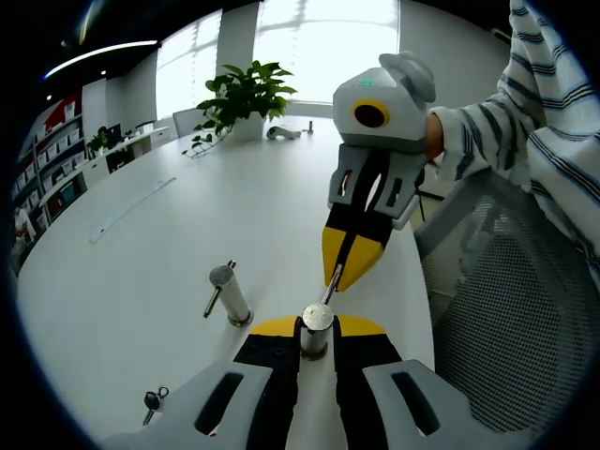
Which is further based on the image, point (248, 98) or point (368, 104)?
point (248, 98)

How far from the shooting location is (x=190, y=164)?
519 mm

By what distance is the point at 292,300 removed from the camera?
0.194 m

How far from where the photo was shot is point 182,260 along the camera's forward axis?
0.220 m

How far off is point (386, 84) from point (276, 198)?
288 mm

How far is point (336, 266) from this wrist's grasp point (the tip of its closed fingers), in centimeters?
4.9

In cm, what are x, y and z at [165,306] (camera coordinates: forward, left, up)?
(16.3, 16.4, -8.5)

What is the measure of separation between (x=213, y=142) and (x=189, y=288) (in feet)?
2.579

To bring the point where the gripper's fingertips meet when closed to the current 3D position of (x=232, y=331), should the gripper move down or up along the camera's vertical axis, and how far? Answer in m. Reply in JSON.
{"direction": "down", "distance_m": 0.038}

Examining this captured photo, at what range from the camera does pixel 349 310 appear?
188mm

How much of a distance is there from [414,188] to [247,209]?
26.6 centimetres

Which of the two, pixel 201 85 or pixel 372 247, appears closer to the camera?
pixel 372 247

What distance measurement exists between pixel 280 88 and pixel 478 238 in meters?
0.796

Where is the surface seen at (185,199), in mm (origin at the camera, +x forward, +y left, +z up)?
(346, 266, 62)

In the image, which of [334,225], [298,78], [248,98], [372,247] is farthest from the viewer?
[298,78]

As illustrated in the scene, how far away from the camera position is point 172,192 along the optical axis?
36.8cm

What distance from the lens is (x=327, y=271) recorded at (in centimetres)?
15.5

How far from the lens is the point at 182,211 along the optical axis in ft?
1.019

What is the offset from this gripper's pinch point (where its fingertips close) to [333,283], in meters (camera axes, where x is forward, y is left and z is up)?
(0.032, -0.012, 0.017)

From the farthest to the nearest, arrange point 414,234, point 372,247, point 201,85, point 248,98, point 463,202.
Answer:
point 201,85 > point 248,98 > point 414,234 > point 463,202 > point 372,247

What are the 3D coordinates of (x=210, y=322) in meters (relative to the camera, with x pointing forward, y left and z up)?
(0.160, 0.101, -0.092)

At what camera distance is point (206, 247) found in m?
0.245

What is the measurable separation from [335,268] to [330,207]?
0.055 m

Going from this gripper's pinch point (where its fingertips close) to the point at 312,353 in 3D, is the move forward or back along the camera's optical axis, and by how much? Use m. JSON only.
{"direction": "forward", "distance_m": 0.028}

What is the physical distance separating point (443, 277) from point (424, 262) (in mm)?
52

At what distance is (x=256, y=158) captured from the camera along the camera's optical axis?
1.798 ft
